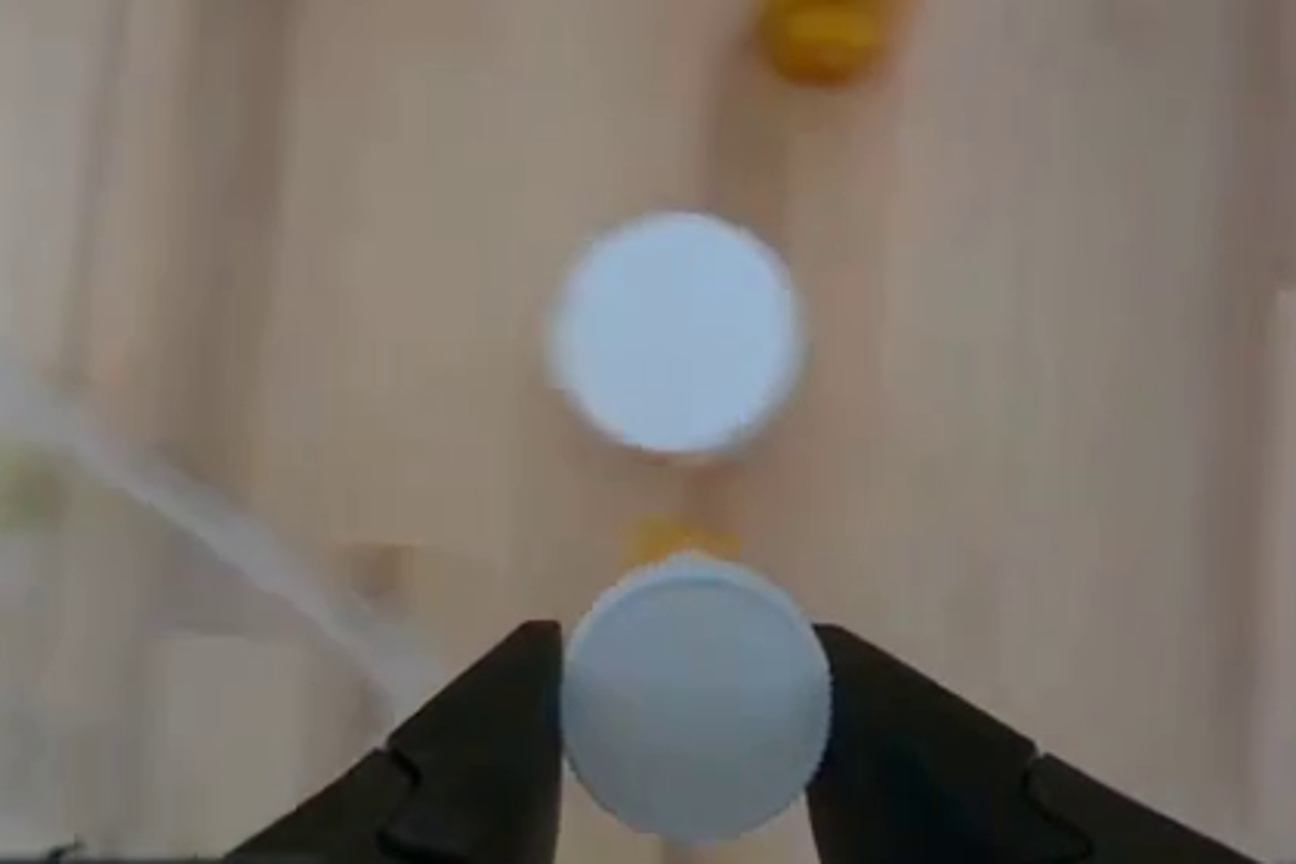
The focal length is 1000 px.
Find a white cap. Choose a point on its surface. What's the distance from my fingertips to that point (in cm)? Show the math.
Where the fingertips would meet: pixel (692, 685), depth ≈ 11.0 cm
White cap: pixel (698, 674), depth ≈ 9.9 cm
Ahead = object depth - fingertip depth = 9.9 - 11.0 = -1.1 cm
Right of the fingertips ≈ 0.0 cm
Down from the fingertips ≈ -0.3 cm
Straight-line distance = √(ahead² + right² + down²) = √((-1.1)² + 0.0² + (-0.3)²) = 1.1 cm
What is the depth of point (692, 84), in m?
0.258
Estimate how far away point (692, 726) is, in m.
0.099
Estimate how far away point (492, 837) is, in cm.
6.7
